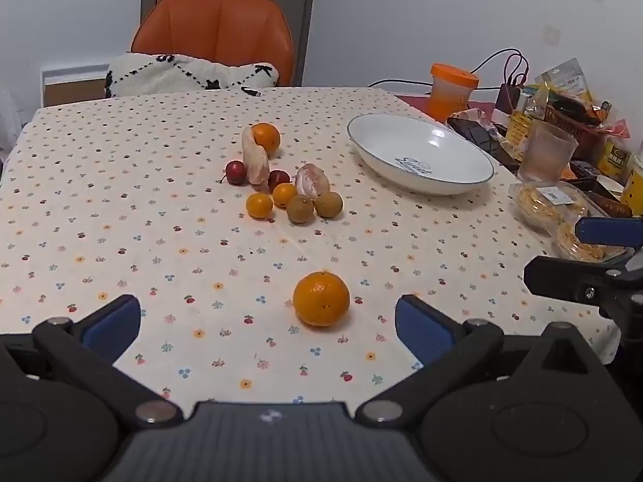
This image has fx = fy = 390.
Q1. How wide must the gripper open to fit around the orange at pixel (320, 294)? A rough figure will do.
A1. About 40 mm across.

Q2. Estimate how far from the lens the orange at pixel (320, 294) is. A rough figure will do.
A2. The orange at pixel (320, 294) sits about 259 mm away.

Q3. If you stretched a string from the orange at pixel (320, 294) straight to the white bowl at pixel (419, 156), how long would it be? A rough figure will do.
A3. About 354 mm apart.

